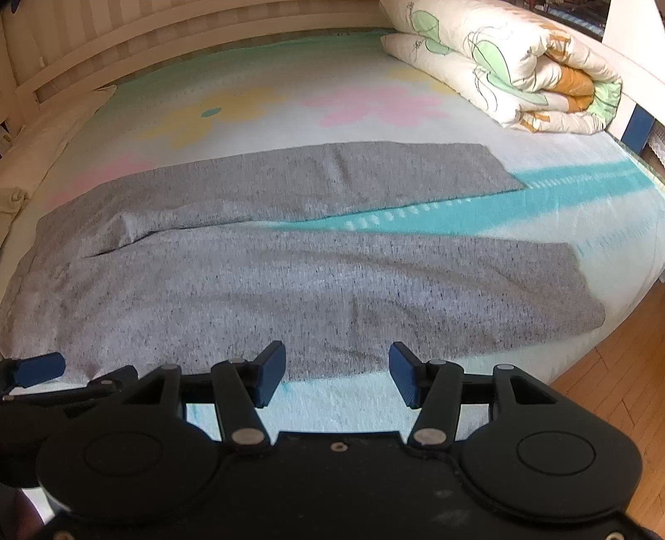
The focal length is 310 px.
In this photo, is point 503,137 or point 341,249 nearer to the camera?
point 341,249

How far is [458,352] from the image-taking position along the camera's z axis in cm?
28.3

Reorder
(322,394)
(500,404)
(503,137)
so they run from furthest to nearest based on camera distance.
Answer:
(503,137)
(322,394)
(500,404)

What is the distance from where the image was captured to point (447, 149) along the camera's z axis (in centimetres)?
50.1

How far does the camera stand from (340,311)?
1.021 ft

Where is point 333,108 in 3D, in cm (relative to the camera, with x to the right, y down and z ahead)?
(-1.8, -37.4, 61.2)

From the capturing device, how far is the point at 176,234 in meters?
0.38

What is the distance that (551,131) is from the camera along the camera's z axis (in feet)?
1.87

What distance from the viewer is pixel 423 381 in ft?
0.32

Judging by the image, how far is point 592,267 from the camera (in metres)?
0.34

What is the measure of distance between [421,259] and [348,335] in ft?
0.43

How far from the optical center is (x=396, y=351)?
4.87 inches

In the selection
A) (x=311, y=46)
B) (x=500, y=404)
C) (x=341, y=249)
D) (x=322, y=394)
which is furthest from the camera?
(x=311, y=46)

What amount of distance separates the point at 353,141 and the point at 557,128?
0.53 m

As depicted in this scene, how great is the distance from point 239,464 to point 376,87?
83.5cm

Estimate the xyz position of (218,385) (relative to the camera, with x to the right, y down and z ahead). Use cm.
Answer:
(-3.4, 3.0, 7.9)

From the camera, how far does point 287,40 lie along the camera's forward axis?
1027mm

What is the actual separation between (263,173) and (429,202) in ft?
0.84

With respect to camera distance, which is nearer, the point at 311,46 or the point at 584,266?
the point at 584,266

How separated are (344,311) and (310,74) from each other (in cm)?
75.3

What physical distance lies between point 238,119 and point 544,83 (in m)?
0.71

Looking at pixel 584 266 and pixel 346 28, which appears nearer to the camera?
pixel 584 266

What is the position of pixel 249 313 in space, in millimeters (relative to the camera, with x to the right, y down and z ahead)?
(-95, 37, 310)
